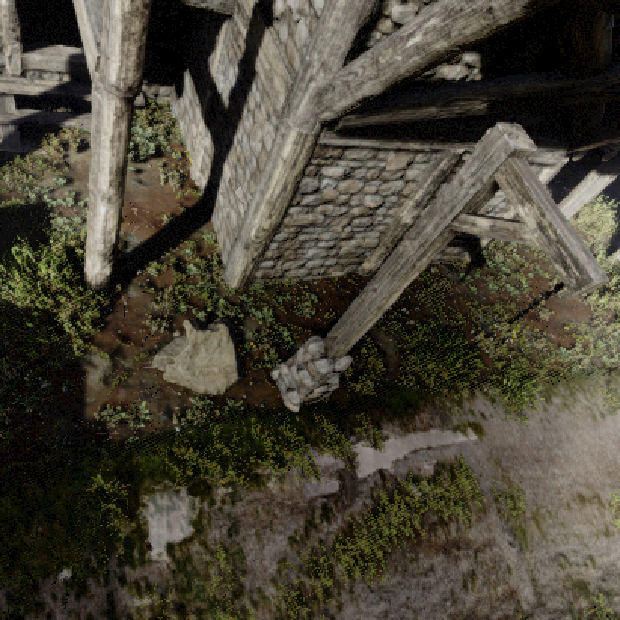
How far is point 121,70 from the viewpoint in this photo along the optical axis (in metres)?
5.09

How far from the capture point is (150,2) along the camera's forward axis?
476 cm

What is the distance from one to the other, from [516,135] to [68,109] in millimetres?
9346

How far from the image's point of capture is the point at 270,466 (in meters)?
6.64

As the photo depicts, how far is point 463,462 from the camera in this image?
772 centimetres

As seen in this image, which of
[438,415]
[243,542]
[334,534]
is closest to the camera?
[243,542]

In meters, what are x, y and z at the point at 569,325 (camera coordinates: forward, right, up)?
(10.72, 5.48, -0.40)

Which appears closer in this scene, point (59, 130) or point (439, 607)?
point (439, 607)

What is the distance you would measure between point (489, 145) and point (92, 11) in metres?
4.41

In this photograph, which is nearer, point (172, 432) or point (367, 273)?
point (172, 432)

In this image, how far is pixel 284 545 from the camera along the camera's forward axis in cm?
617

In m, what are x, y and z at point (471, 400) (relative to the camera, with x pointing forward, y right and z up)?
(8.59, 2.82, -1.64)

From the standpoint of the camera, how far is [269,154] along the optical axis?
6855 millimetres

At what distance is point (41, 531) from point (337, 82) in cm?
634

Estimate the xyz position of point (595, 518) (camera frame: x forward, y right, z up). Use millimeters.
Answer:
(7967, 4731, -3501)

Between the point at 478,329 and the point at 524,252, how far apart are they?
120 inches

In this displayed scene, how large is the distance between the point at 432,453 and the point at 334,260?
377cm

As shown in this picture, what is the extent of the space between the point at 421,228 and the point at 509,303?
20.1ft

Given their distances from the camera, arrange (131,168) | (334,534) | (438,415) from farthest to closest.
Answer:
(131,168) → (438,415) → (334,534)

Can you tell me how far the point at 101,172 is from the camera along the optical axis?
603 centimetres

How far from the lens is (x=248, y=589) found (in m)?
5.73

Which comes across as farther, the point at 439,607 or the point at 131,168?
the point at 131,168

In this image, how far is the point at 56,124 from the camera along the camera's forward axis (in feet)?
31.4
